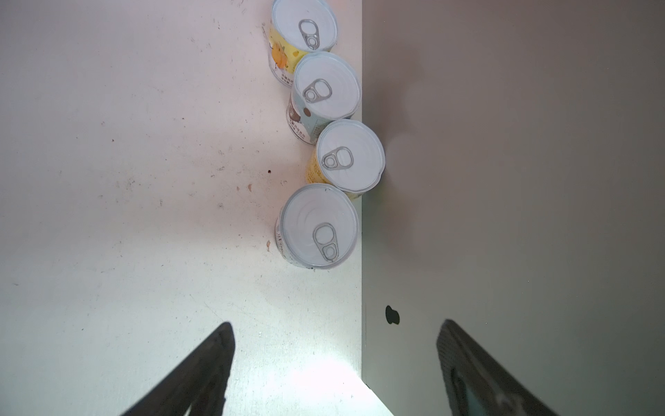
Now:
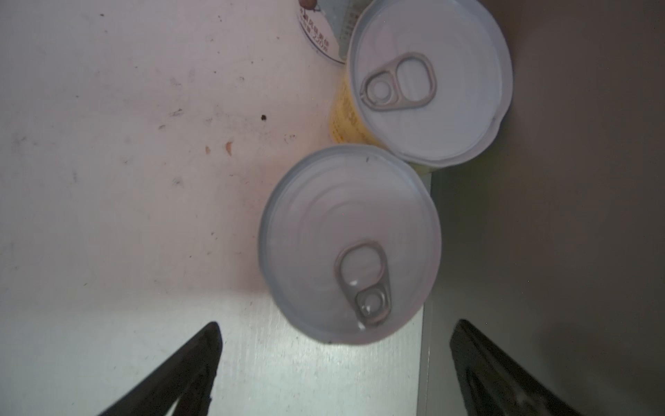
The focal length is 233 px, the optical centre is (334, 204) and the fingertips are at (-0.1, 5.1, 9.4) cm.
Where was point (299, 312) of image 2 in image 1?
[298, 254]
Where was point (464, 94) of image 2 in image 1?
[365, 163]
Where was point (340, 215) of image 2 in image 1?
[314, 213]
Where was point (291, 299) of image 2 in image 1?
[294, 249]
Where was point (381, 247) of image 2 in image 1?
[333, 226]
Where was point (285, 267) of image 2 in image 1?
[291, 235]
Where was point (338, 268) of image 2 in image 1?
[314, 236]
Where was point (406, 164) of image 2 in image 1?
[342, 191]
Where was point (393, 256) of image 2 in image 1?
[338, 231]
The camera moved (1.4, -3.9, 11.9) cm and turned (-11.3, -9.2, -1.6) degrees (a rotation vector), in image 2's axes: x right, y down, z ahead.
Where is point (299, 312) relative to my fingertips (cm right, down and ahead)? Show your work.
Match in image 1: (298, 254)
Lens distortion: small
With the camera's turn undone = (298, 254) rotated by (11.3, 9.2, 1.6) degrees = (335, 206)
Parallax in y = 206 - 312 = -106 px
Pixels from centre = 206 - 204 = 2 px
Depth = (focal length * move down - pixels from centre * move ahead) / parallax = (233 * (-3.9) - 2 * 11.9) / (-106) = (-908.7 - 23.8) / (-106) = -932.5 / (-106) = 8.8 cm
Right of the camera ≈ -1.4 cm
Down from the camera ≈ 3.8 cm
Offset = (right, down, depth) - fingertips = (-1.4, 3.8, 8.8) - (-0.1, 5.1, 9.4) = (-1.3, -1.3, -0.6) cm
Between the fingers? maybe
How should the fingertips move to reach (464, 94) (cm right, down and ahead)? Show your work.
Match in image 1: (365, 163)
Lens distortion: small
With the camera's turn undone = (365, 163) rotated by (11.3, 9.2, 1.6) degrees = (409, 112)
Parallax in x = 409 - 464 = -55 px
Pixels from centre = 409 - 334 = 75 px
Depth = (focal length * move right - pixels from centre * move ahead) / parallax = (233 * 1.4 - 75 * 11.9) / (-55) = (326.2 - 892.5) / (-55) = -566.3 / (-55) = 10.3 cm
Right of the camera ≈ 5.8 cm
Down from the camera ≈ -4.6 cm
Offset = (right, down, depth) - fingertips = (5.8, -4.6, 10.3) - (-0.1, 5.1, 9.4) = (5.9, -9.7, 0.9) cm
Between the fingers? no
